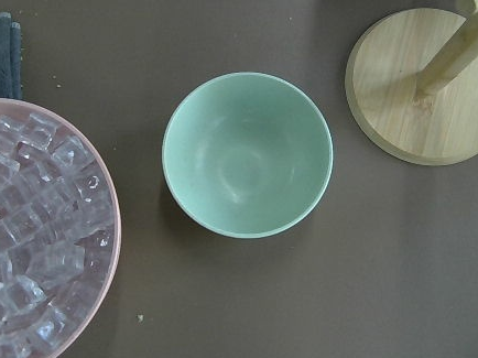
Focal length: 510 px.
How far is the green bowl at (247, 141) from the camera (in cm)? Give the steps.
True span ≈ 13.3 cm
Edge pixels: (163, 155), (332, 155)
Apparent span = 332 − 163 = 169 px
Distance from the camera = focal length × true span / apparent span = 510 × 13.3 / 169 = 40.1 cm
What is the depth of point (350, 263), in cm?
43.5
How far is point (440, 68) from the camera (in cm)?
41.3
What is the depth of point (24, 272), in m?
0.386
